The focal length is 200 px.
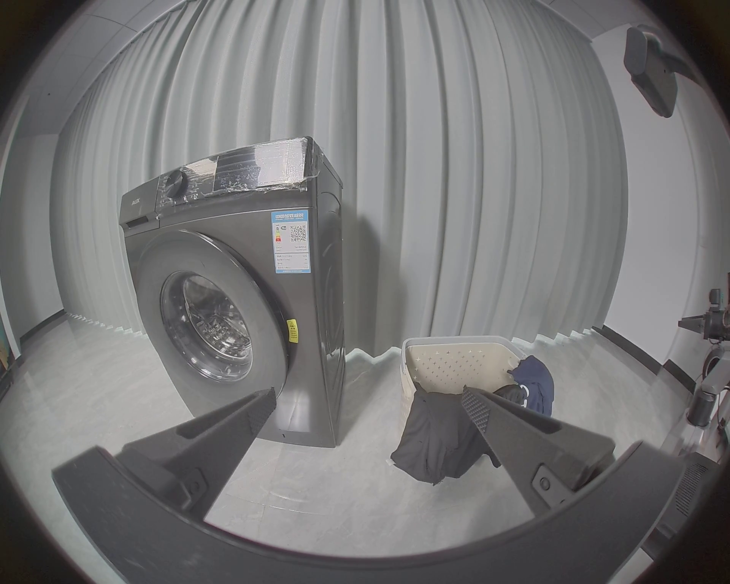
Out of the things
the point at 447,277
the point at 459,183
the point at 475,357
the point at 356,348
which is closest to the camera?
the point at 475,357

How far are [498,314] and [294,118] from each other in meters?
1.439

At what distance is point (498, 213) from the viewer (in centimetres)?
81.0

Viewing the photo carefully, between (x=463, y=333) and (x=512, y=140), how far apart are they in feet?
3.499

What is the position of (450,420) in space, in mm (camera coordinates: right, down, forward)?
(173, 261, 337)

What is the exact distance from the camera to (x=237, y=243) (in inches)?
12.81

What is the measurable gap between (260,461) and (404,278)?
955 mm

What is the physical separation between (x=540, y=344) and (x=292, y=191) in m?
1.622

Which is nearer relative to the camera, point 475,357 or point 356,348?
point 475,357

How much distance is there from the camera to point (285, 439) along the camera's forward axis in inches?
20.83

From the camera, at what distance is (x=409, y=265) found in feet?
3.056

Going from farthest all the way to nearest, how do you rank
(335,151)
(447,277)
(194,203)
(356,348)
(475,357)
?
(356,348), (447,277), (335,151), (475,357), (194,203)

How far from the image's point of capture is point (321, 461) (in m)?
0.509

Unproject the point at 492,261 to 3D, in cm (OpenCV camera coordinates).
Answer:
(64.3, -15.2, 88.7)

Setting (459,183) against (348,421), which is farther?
(459,183)

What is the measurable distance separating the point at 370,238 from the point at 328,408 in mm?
673

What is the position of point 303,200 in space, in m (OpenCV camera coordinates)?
(-0.101, -0.150, 0.301)

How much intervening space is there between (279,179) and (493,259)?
3.242 ft

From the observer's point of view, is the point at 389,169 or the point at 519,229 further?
the point at 519,229

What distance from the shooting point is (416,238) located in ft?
2.869

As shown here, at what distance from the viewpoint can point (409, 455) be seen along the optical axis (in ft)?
1.278

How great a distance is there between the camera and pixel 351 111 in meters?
0.677

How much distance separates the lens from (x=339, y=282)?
0.650 meters
